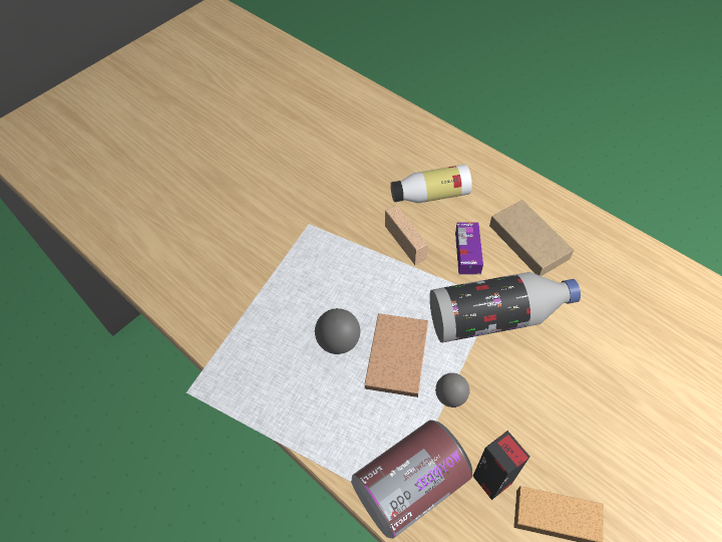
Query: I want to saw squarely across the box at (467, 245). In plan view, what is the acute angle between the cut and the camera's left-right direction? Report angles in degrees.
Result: 4 degrees
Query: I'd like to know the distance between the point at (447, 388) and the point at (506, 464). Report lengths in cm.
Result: 13.0 cm
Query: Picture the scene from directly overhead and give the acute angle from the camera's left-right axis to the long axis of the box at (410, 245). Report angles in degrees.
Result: 60 degrees
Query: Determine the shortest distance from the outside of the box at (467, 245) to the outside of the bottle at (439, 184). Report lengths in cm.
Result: 5.4 cm
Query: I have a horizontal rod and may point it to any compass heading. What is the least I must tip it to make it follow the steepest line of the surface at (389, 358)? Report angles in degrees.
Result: 0 degrees
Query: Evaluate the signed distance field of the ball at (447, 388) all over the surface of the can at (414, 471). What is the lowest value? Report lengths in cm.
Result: 3.4 cm
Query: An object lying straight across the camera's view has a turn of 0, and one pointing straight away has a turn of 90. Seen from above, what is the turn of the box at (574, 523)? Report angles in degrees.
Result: 13 degrees
